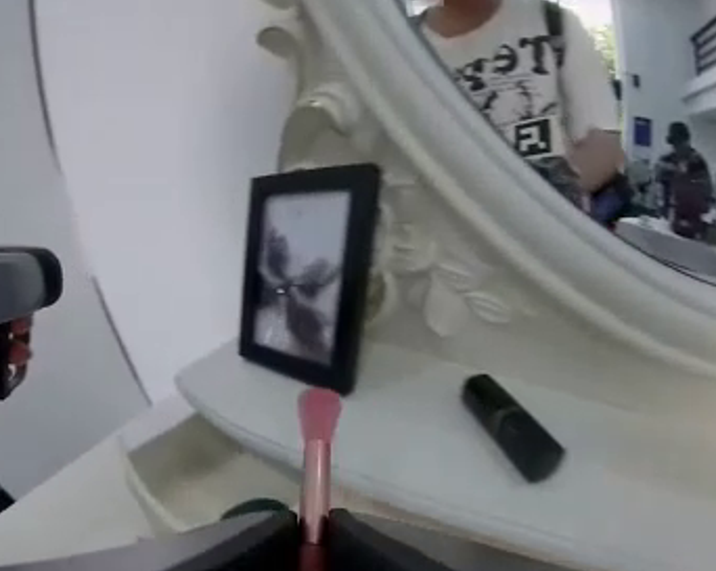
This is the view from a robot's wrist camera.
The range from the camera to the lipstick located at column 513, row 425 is 0.157 meters.
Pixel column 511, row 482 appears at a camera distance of 0.140 meters.
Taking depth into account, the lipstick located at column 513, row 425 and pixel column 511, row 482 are 0.031 meters apart.
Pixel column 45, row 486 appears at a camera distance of 0.197 meters.
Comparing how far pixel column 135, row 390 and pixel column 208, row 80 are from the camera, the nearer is pixel column 208, row 80.
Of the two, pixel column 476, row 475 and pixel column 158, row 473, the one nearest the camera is pixel column 476, row 475.
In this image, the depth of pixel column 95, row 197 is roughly 0.608 meters.
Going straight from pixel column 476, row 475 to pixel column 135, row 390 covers 1.195 meters.
